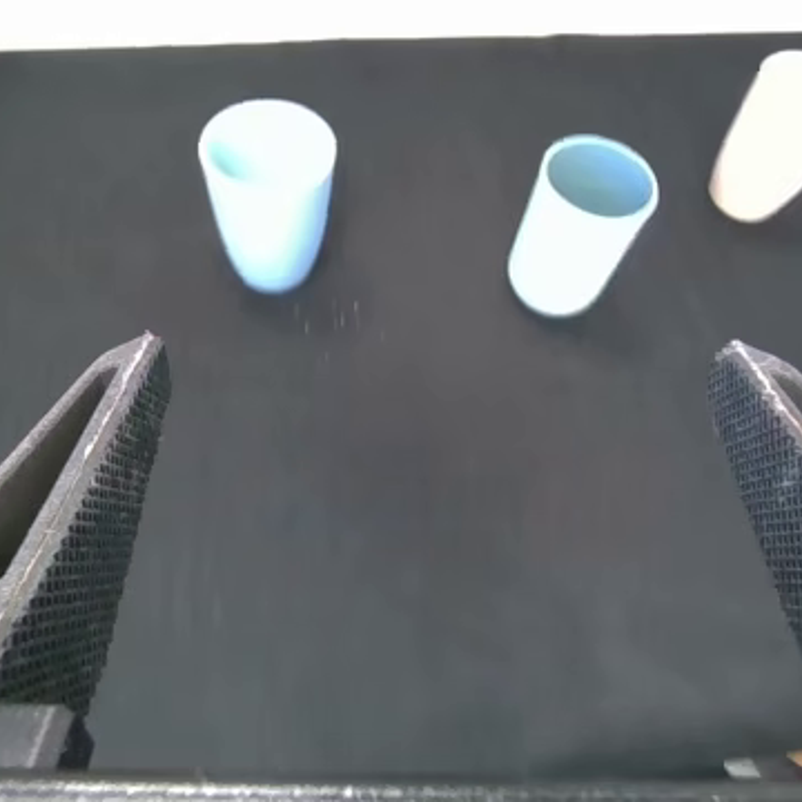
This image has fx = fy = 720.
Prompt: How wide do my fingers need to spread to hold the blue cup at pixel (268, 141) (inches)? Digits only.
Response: 3

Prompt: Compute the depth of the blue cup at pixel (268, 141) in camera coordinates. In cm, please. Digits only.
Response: 45

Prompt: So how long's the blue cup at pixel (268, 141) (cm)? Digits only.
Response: 12

